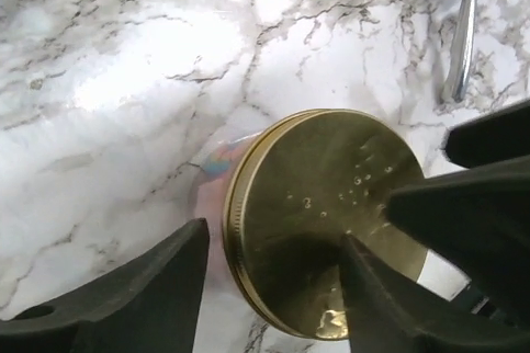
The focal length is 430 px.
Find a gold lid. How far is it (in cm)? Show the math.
Pixel: (316, 179)
Endpoints: (318, 110), (329, 338)
Size in pixels = sqrt((329 - 318)^2 + (338 - 110)^2) = 228 px
True size: about 7.9 cm
Depth = focal length * true size / size in pixels = 430 * 7.9 / 228 = 14.9 cm
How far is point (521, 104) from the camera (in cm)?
13.9
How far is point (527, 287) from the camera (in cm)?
11.3
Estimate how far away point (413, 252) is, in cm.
16.7
